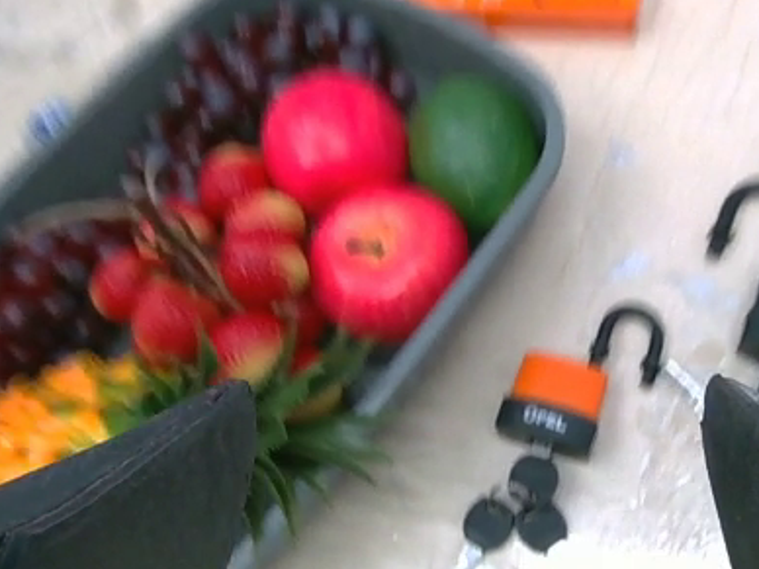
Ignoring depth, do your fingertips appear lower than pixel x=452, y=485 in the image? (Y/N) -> N
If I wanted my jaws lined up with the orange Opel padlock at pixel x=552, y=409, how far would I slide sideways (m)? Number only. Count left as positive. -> -0.033
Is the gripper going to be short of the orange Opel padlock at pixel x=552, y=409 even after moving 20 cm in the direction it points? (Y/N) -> N
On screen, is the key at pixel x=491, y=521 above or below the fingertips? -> below
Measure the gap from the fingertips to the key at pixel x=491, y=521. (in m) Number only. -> 0.222
